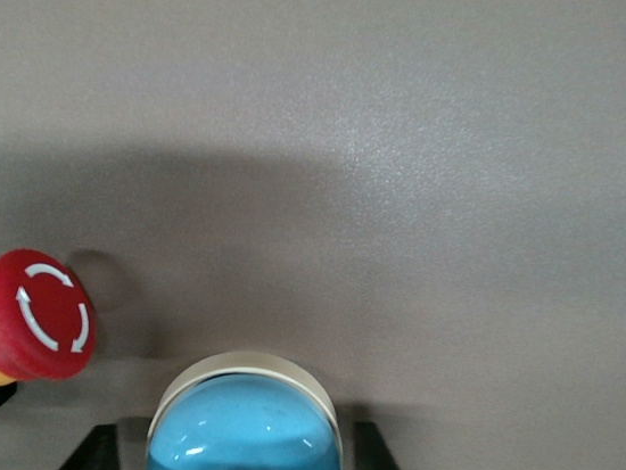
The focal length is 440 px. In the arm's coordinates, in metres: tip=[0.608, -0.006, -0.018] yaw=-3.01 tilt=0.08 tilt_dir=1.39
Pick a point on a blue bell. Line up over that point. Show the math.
Blue bell: at (246, 454)
Spot straight below the gripper: (235, 435)
Gap right in the picture ≈ 0.007 m
Gap up in the picture ≈ 0.019 m (as if seen from straight overhead; perspective puts the point's pixel below the landing spot)
Picture right, in the arm's axes = (cos(yaw), sin(yaw)) = (cos(-3.01), sin(-3.01)) = (-0.991, -0.131)
Picture up, in the arm's axes = (-sin(yaw), cos(yaw)) = (0.131, -0.991)
Move = gap right · picture right + gap up · picture up = 0.007 · (-0.991, -0.131) + 0.019 · (0.131, -0.991) = (-0.004, -0.020) m
New position = tip + move = (0.608, -0.006) + (-0.004, -0.020) = (0.604, -0.026) m
Distance to move = √((-0.004)² + (-0.020)²) = 0.02040 m
Lined up already (within 0.02 m)? 0.02040 ≥ 0.02, so no
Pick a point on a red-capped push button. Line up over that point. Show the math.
Red-capped push button: at (29, 318)
Spot straight below the gripper: (235, 435)
Gap right in the picture ≈ -0.050 m
Gap up in the picture ≈ 0.057 m
Picture right, in the arm's axes = (cos(yaw), sin(yaw)) = (cos(-3.01), sin(-3.01)) = (-0.991, -0.131)
Picture up, in the arm's axes = (-sin(yaw), cos(yaw)) = (0.131, -0.991)
Move = gap right · picture right + gap up · picture up = -0.050 · (-0.991, -0.131) + 0.057 · (0.131, -0.991) = (0.057, -0.050) m
New position = tip + move = (0.608, -0.006) + (0.057, -0.050) = (0.665, -0.056) m
Distance to move = √(0.057² + (-0.050)²) = 0.076 m
Lined up already (within 0.02 m)? 0.076 ≥ 0.02, so no
